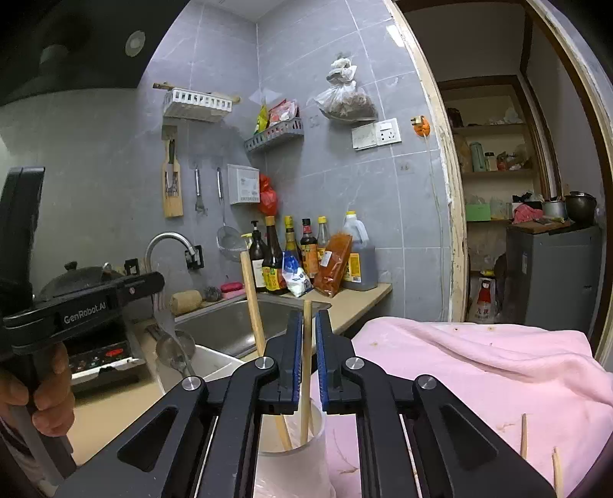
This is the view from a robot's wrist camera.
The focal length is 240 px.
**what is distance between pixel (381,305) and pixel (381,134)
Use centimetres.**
around 58.5 cm

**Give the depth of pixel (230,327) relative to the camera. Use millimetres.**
around 738 mm

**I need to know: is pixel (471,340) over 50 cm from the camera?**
no

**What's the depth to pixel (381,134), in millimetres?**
around 671 mm

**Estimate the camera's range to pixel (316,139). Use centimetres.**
around 83.6 cm

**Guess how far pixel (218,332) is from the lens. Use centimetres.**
around 70.0 cm

